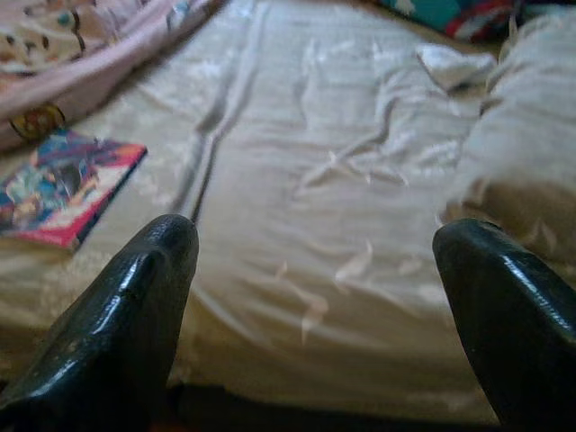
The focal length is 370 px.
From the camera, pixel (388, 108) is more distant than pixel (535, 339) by 63.8 cm.
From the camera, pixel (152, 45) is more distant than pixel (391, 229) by 30.3 cm.
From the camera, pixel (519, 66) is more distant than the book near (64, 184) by 8.4 cm.
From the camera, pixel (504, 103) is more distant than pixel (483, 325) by 43.6 cm.
